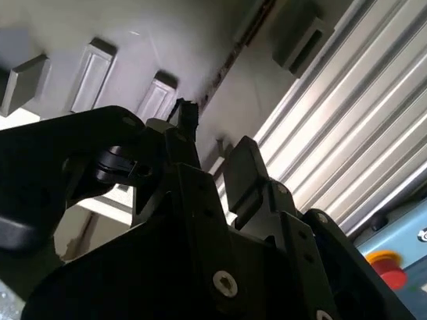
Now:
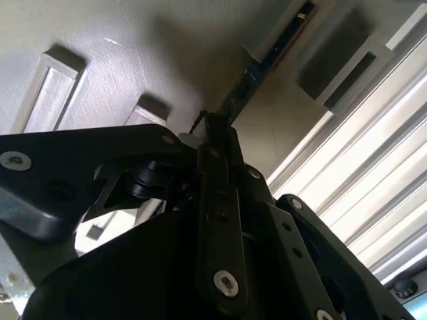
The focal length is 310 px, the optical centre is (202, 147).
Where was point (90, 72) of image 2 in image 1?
[119, 56]
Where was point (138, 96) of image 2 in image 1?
[154, 72]
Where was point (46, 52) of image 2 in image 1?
[90, 43]
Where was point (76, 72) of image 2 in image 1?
[110, 56]
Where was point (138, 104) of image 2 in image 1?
[155, 77]
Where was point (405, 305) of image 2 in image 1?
[375, 235]
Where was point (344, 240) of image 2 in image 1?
[324, 185]
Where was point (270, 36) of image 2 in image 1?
[244, 22]
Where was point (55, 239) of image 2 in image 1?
on the gripper
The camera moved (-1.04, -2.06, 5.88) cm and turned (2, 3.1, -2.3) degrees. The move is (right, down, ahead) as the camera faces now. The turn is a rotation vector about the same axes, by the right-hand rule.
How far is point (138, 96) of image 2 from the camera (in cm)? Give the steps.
Match in image 1: (154, 72)
Lens distortion: small
With the camera's turn undone = (154, 72) rotated by (-2, -3.1, 2.3) degrees = (140, 81)
Disparity in y = 81 − 96 = -15 px
Pixels from centre = 81 − 147 = -66 px
Depth = (focal length × move down − pixels from centre × move ahead) / disparity = (310 × (-2.06) − (-66) × 5.88) / (-15) = (-638.6 − (-388.08)) / (-15) = -250.52 / (-15) = 16.7 cm
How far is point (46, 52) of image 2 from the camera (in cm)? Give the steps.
Match in image 1: (90, 43)
Lens distortion: small
With the camera's turn undone = (90, 43) rotated by (-2, -3.1, 2.3) degrees = (76, 48)
Disparity in x = 76 − 46 = 30 px
Pixels from centre = 76 − 202 = -126 px
Depth = (focal length × move right − pixels from centre × move ahead) / disparity = (310 × (-1.04) − (-126) × 5.88) / 30 = (-322.4 − (-740.88)) / 30 = 418.48 / 30 = 13.9 cm
